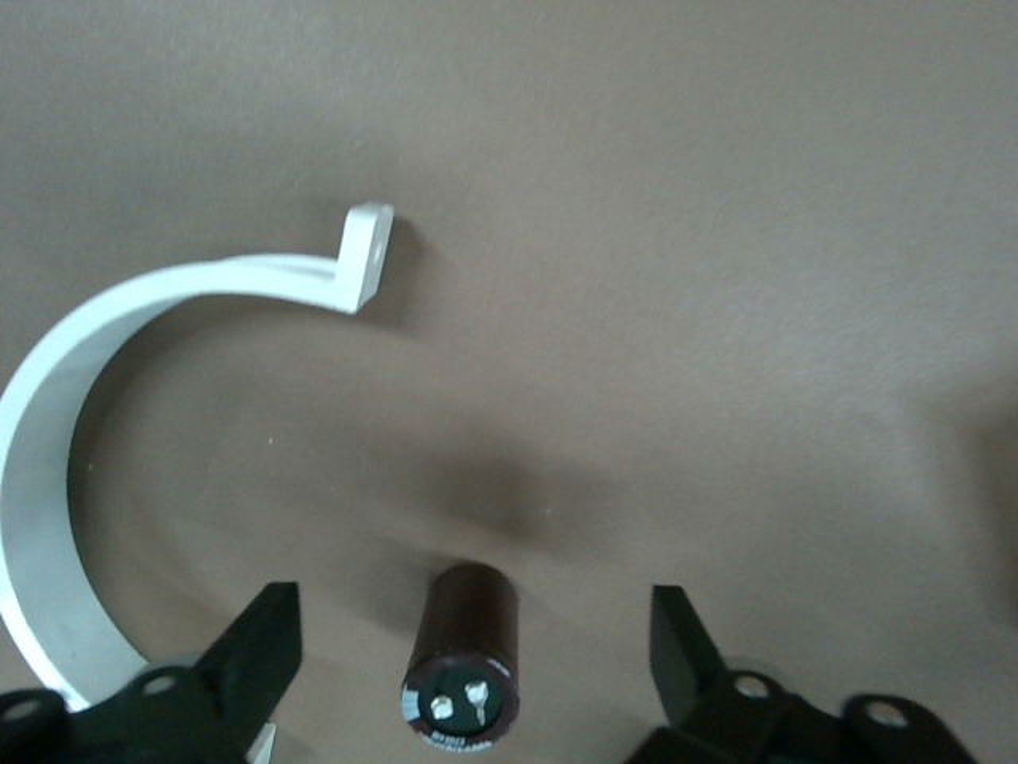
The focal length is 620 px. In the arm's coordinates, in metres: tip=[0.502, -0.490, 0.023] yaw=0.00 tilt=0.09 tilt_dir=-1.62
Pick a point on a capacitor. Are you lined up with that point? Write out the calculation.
Capacitor: pixel (465, 674)
Spot straight below the gripper: (475, 622)
Gap right in the image ≈ -0.001 m
Gap up in the image ≈ -0.004 m
Image right, in the arm's axes = (cos(yaw), sin(yaw)) = (cos(0.00), sin(0.00)) = (1.000, 0.000)
Image up, in the arm's axes = (-sin(yaw), cos(yaw)) = (0.000, 1.000)
Move = gap right * image right + gap up * image up = -0.001 * (1.000, 0.000) + (-0.004) * (0.000, 1.000) = (-0.001, -0.004) m
Target = tip + move = (0.502, -0.490) + (-0.001, -0.004) = (0.501, -0.494) m
Length of the move = sqrt((-0.001)^2 + (-0.004)^2) = 0.004 m
Lined up (within 0.02 m)? 0.004 < 0.02, so yes
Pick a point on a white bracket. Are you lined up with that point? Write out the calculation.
White bracket: pixel (48, 430)
Spot straight below the gripper: (475, 622)
Gap right in the image ≈ -0.119 m
Gap up in the image ≈ 0.050 m
Image right, in the arm's axes = (cos(yaw), sin(yaw)) = (cos(0.00), sin(0.00)) = (1.000, 0.000)
Image up, in the arm's axes = (-sin(yaw), cos(yaw)) = (0.000, 1.000)
Move = gap right * image right + gap up * image up = -0.119 * (1.000, 0.000) + 0.050 * (0.000, 1.000) = (-0.119, 0.050) m
Target = tip + move = (0.502, -0.490) + (-0.119, 0.050) = (0.383, -0.440) m
Length of the move = sqrt((-0.119)^2 + 0.050^2) = 0.129 m
Lined up (within 0.02 m)? 0.129 >= 0.02, so no
